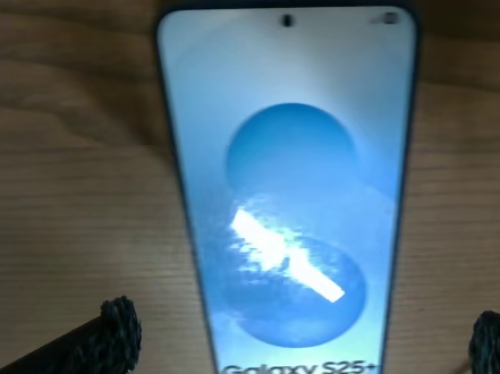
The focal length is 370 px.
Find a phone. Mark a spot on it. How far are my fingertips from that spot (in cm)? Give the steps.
Where the fingertips would meet: at (300, 334), depth ≈ 9.5 cm
Phone: at (290, 77), depth ≈ 10.7 cm
Ahead = object depth - fingertip depth = 10.7 - 9.5 = 1.2 cm
Right of the fingertips ≈ -0.3 cm
Down from the fingertips ≈ -7.1 cm
Distance = √(ahead² + right² + down²) = √(1.2² + (-0.3)² + (-7.1)²) = 7.2 cm
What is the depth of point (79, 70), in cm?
11.1
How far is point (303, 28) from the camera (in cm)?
10.2
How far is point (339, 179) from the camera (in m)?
0.122
